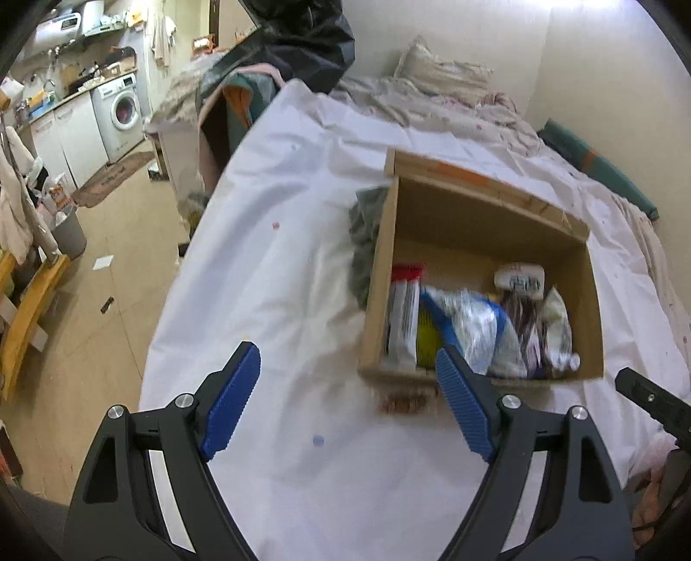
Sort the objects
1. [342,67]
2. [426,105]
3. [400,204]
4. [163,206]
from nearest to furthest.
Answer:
[400,204] → [342,67] → [426,105] → [163,206]

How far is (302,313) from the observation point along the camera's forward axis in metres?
0.296

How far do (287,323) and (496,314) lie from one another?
213 millimetres

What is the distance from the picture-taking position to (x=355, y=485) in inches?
7.16

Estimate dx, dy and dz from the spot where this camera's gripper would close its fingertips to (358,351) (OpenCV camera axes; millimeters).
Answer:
(12, 44, 142)

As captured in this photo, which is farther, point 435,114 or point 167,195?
point 167,195

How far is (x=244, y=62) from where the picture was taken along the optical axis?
1.275ft

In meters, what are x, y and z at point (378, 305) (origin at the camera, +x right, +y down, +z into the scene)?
(0.024, 0.022, 0.203)

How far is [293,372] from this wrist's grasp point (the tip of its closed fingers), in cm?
14.0

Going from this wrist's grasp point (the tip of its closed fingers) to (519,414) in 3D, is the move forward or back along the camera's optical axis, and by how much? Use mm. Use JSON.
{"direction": "back", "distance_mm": 70}

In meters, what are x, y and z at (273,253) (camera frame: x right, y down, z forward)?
(-0.098, -0.031, 0.342)

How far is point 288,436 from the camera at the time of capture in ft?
0.674

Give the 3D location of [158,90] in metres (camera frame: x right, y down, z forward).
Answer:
(-2.025, -1.993, 1.759)

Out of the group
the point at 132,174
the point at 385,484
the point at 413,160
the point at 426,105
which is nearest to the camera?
the point at 385,484

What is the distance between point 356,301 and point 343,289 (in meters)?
0.022

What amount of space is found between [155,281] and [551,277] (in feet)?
3.966

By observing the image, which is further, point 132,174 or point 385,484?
point 132,174

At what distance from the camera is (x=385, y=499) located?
6.85 inches

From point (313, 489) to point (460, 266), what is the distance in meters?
0.306

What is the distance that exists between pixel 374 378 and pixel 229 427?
0.199 m

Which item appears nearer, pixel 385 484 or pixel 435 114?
pixel 385 484

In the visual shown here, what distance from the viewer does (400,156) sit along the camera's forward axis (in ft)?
1.294

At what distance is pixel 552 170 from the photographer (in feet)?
2.227

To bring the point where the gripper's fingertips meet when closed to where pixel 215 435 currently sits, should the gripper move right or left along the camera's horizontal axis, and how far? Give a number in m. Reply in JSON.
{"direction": "left", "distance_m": 0.040}

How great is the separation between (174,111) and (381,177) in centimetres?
63.2

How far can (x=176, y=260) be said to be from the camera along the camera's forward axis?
941mm

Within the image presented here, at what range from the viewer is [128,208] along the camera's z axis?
3.769 ft
